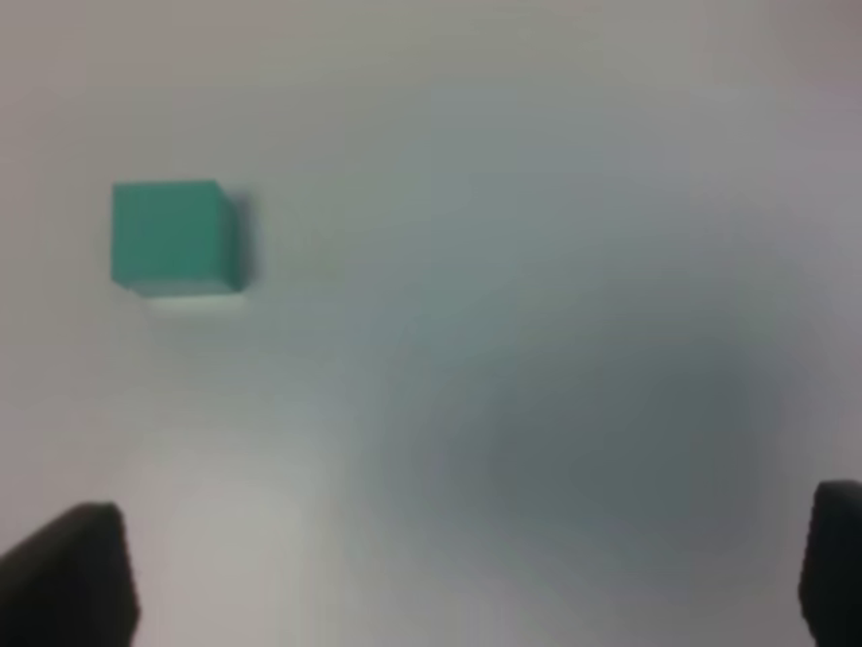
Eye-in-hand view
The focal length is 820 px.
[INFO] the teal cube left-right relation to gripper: Left.
